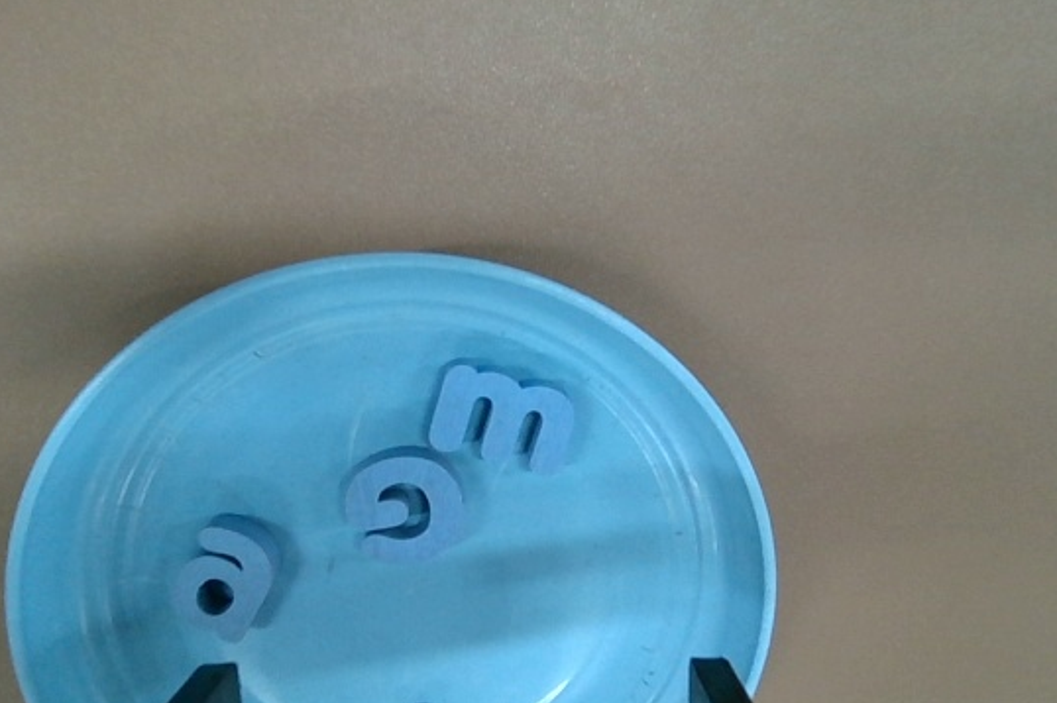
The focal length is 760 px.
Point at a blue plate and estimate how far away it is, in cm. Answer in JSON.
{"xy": [118, 456], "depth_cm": 18.8}
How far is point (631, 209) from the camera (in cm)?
19.7
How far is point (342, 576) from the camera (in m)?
0.213
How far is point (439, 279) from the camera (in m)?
0.179
